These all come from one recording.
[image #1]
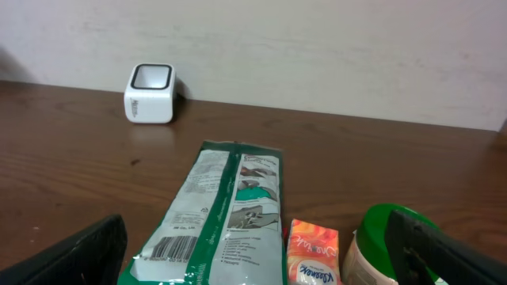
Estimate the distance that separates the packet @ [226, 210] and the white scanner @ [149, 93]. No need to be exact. Taking depth into account, the packet @ [226, 210] and the white scanner @ [149, 93] are 306 mm apart.
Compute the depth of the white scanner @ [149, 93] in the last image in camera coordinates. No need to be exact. From where the picture was taken, the white scanner @ [149, 93] in the last image is about 483 mm away.
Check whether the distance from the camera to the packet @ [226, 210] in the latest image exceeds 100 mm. yes
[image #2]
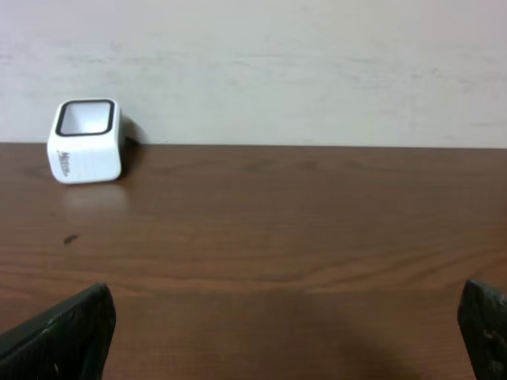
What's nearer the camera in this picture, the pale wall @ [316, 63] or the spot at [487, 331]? Looking at the pale wall @ [316, 63] and the spot at [487, 331], the camera sits closer to the spot at [487, 331].
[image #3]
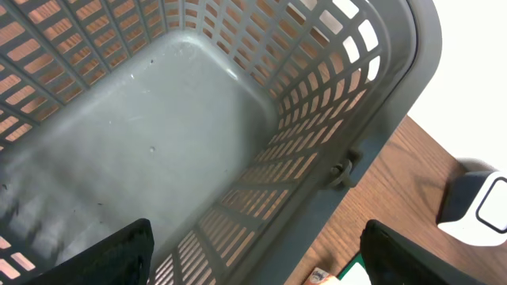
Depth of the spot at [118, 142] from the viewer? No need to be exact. The depth of the spot at [118, 142] is 346 mm.
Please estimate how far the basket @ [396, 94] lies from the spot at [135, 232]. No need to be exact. The spot at [135, 232] lies at a distance from the basket @ [396, 94] of about 158 mm.
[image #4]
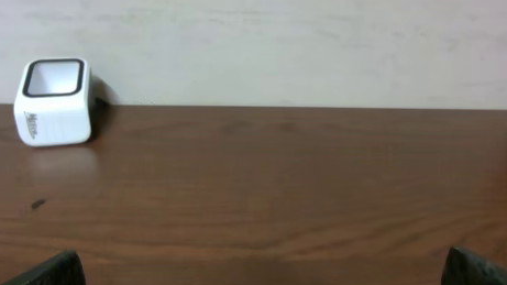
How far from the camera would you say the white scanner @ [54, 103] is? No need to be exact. The depth at the white scanner @ [54, 103] is 456 mm.
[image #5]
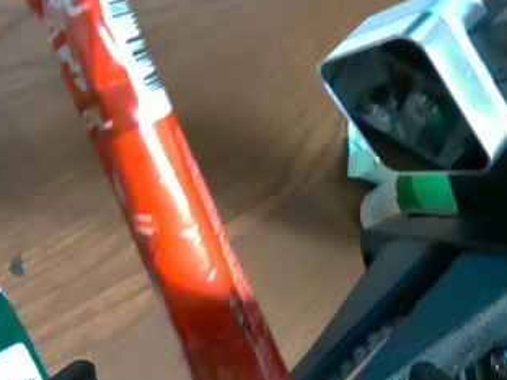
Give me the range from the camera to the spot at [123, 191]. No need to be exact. The spot at [123, 191] lies at roughly 86 mm from the camera.
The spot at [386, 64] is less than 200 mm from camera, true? yes
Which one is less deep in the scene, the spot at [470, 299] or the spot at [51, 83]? Of the spot at [470, 299] and the spot at [51, 83], the camera is closer to the spot at [470, 299].
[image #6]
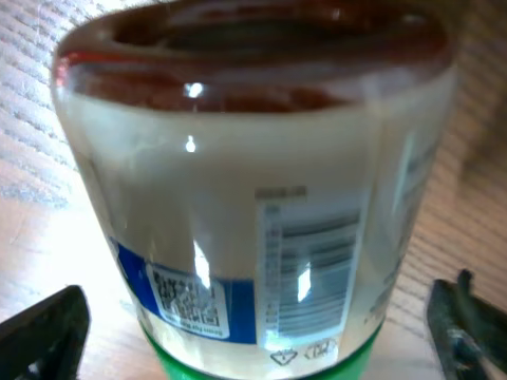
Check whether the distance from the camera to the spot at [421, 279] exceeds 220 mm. no
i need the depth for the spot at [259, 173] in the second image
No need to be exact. The photo places the spot at [259, 173] in the second image at a depth of 522 mm.
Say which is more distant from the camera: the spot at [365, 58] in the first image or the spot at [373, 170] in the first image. As for the spot at [365, 58] in the first image and the spot at [373, 170] in the first image, the farther away is the spot at [365, 58] in the first image.
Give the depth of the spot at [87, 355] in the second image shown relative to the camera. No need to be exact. The spot at [87, 355] in the second image shown is at a depth of 88 mm.
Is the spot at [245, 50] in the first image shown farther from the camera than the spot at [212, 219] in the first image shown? yes
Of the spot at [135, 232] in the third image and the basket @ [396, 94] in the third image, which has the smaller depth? Between the basket @ [396, 94] in the third image and the spot at [135, 232] in the third image, the nearer to the camera turns out to be the spot at [135, 232] in the third image.
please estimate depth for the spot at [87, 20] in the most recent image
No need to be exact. The camera's distance to the spot at [87, 20] in the most recent image comes out to 92 mm.
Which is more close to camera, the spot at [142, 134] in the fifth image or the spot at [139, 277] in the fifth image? Looking at the spot at [142, 134] in the fifth image and the spot at [139, 277] in the fifth image, what sits nearer the lens is the spot at [142, 134] in the fifth image.
